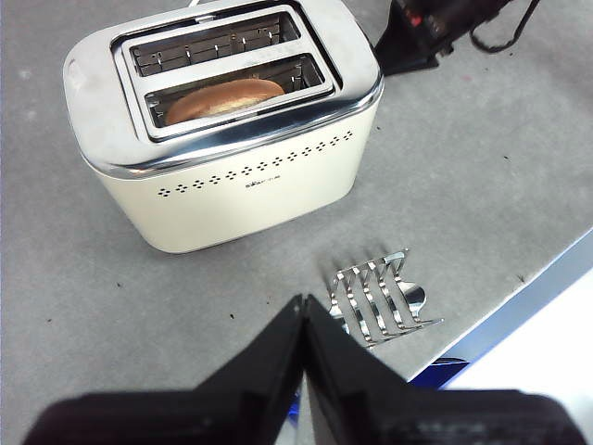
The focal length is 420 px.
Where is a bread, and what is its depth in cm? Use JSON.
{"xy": [229, 96], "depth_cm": 32.7}
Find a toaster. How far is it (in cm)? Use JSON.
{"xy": [198, 183], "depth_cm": 32.7}
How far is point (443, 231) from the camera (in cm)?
49.0
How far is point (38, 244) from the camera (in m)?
0.457
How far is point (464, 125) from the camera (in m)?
0.557
